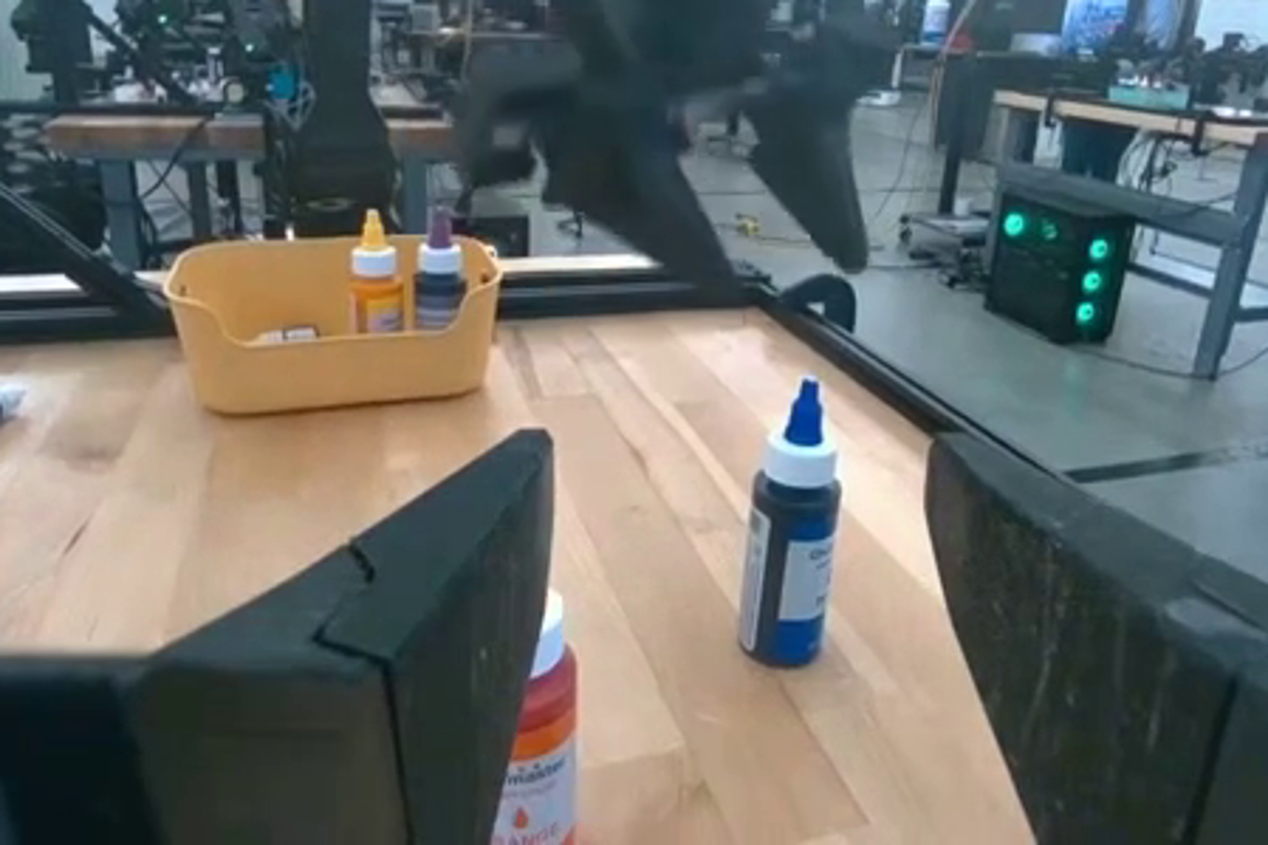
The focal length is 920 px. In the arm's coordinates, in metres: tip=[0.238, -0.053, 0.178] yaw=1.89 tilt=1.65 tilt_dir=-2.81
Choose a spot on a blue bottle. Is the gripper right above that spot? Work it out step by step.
Blue bottle: at (794, 518)
Going straight down, the gripper lands: below the picture
Offset right in the picture ≈ 0.049 m
Offset up in the picture ≈ 0.221 m
Picture right, in the arm's axes = (cos(yaw), sin(yaw)) = (cos(1.89), sin(1.89)) = (-0.314, 0.949)
Picture up, in the arm's axes = (-sin(yaw), cos(yaw)) = (-0.949, -0.314)
Move = offset right * picture right + offset up * picture up = 0.049 * (-0.314, 0.949) + 0.221 * (-0.949, -0.314) = (-0.225, -0.023) m
Target = tip + move = (0.238, -0.053) + (-0.225, -0.023) = (0.013, -0.076) m
Distance to move = sqrt((-0.225)^2 + (-0.023)^2) = 0.226 m
Lined up (within 0.02 m)? 0.226 >= 0.02, so no
